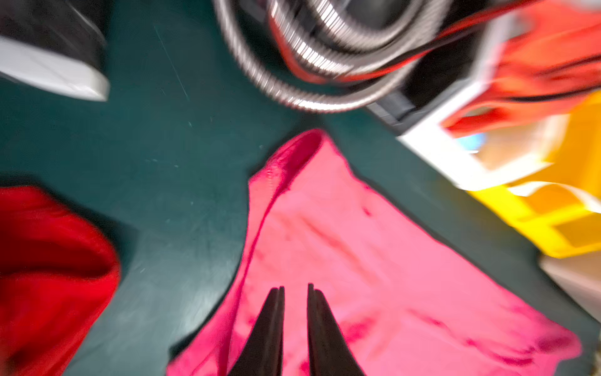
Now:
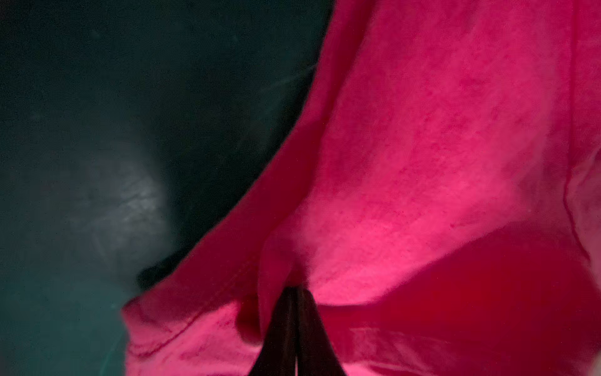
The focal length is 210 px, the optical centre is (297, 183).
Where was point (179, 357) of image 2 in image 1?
out of view
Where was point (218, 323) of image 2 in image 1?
out of view
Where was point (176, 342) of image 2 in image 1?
out of view
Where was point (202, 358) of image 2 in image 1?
out of view
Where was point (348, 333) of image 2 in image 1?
out of view
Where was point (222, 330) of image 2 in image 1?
out of view
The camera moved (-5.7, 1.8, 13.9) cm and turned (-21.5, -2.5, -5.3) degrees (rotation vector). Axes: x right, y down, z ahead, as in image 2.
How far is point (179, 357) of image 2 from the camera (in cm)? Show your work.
Same point in image 1: out of view, so can't triangulate
Estimated depth ≈ 8.7 cm
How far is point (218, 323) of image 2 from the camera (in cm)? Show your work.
Same point in image 1: out of view, so can't triangulate
Estimated depth ≈ 8.5 cm
